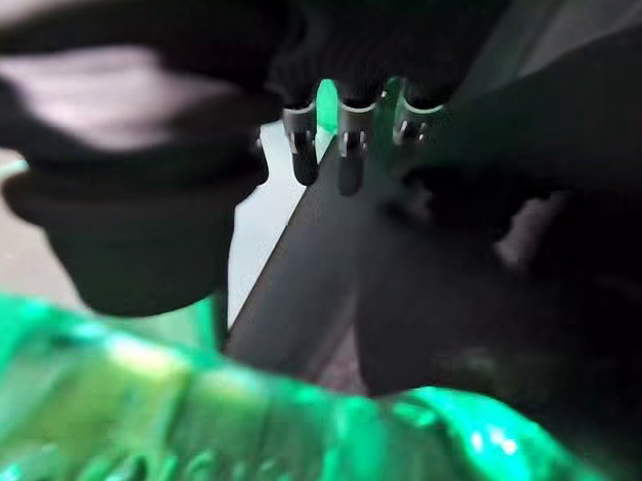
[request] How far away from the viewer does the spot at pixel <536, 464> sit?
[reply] ~8.6 cm
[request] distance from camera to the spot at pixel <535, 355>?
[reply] ~11.6 cm
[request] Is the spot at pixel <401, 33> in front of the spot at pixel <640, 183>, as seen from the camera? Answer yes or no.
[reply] yes
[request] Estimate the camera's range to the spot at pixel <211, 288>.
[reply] ~8.8 cm
